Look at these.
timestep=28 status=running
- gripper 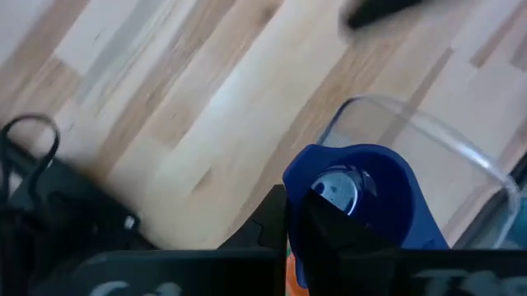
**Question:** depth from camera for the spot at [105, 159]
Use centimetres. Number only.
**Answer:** 30

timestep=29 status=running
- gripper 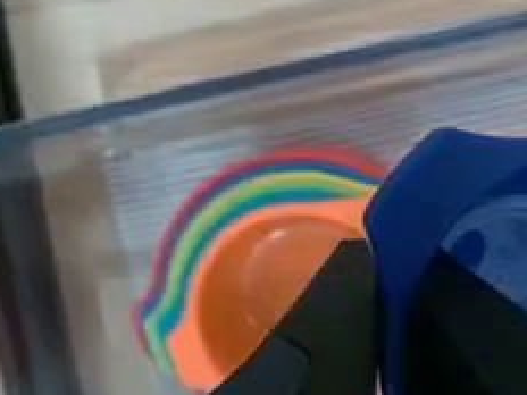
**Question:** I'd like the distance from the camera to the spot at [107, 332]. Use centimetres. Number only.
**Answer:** 29

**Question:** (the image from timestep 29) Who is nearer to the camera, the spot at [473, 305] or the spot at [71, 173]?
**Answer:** spot at [473, 305]

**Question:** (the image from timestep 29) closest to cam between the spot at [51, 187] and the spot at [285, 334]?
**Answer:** spot at [285, 334]

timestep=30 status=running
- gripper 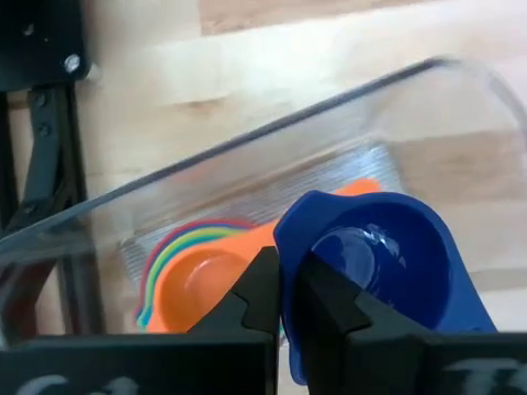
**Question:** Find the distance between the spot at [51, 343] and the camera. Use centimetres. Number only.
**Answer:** 3

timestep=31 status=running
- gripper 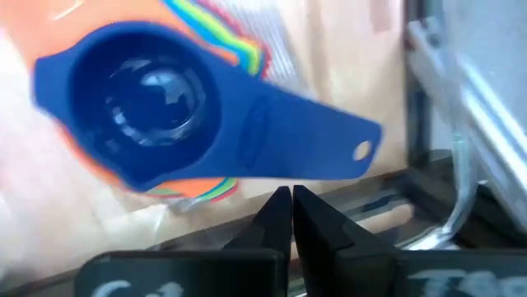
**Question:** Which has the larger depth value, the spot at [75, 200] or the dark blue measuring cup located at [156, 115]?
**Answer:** spot at [75, 200]

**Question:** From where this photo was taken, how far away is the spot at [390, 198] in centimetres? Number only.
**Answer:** 21

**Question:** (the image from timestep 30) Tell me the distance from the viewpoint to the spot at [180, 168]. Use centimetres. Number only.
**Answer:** 25

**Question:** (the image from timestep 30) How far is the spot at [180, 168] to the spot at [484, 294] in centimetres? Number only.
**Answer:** 22

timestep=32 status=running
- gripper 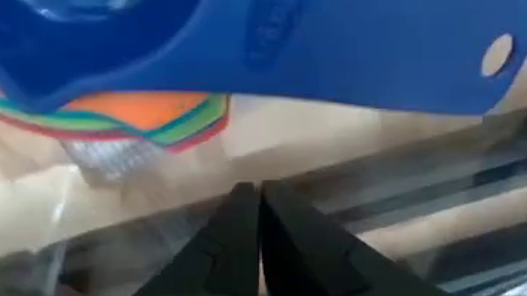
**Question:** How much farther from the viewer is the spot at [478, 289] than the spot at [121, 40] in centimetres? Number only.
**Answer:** 13

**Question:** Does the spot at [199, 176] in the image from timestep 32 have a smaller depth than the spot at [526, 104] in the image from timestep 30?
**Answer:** yes

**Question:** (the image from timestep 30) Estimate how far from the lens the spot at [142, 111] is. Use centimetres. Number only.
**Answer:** 25

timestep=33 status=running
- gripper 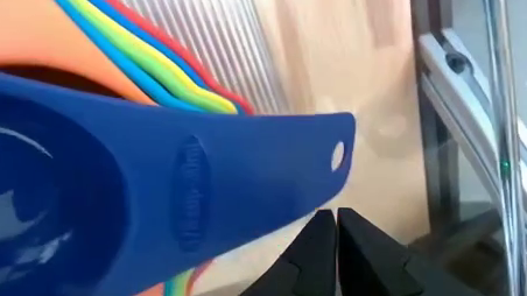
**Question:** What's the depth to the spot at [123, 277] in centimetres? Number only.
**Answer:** 8

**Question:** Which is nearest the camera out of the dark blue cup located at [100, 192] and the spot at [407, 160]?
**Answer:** dark blue cup located at [100, 192]

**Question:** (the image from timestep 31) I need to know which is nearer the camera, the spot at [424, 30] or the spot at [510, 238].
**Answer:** spot at [510, 238]

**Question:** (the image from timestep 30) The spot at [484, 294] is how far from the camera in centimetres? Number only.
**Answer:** 24

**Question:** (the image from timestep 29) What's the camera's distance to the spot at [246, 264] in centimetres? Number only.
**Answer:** 20

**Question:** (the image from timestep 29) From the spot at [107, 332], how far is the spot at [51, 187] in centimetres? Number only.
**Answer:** 6

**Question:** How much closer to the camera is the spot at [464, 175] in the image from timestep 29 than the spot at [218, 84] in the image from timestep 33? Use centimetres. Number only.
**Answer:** 7

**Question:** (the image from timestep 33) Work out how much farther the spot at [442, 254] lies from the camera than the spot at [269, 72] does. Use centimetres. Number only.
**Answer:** 3

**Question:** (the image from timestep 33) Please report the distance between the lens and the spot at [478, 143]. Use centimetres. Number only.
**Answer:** 16

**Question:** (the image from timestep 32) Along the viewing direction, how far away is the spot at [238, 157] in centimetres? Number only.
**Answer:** 19

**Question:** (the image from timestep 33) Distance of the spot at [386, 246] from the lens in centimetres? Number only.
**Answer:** 8

